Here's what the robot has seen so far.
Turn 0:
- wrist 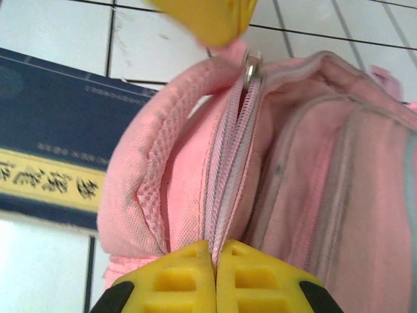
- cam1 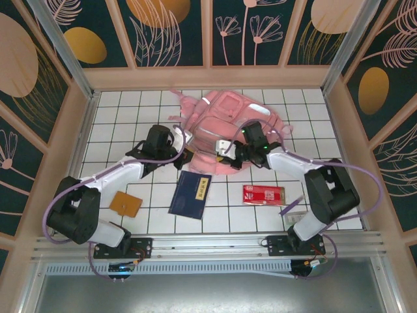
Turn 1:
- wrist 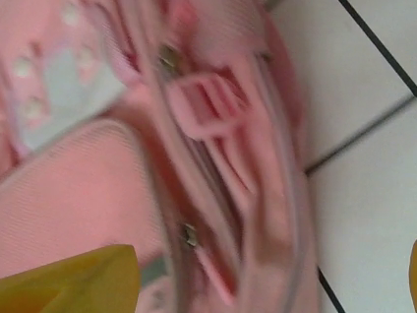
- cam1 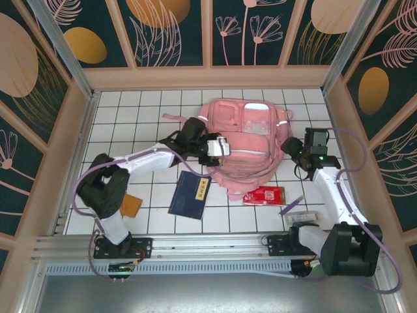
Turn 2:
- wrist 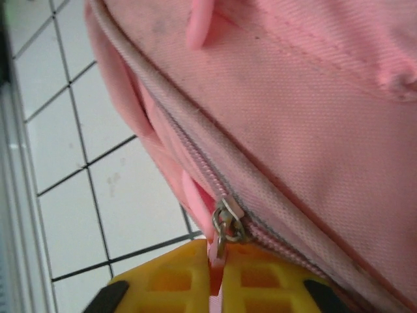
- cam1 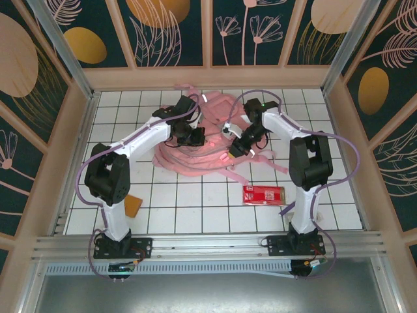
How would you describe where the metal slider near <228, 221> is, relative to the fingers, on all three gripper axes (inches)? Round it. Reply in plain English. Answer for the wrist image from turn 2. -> I'd say 0 inches to the right, 1 inch up and 0 inches back.
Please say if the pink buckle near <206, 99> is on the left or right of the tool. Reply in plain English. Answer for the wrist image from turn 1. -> The pink buckle near <206, 99>? left.
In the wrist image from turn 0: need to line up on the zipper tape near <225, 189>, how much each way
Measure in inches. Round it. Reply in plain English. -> Go 0 inches to the right and 1 inch up.
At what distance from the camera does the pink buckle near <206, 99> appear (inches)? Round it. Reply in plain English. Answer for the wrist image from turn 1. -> About 8 inches from the camera.
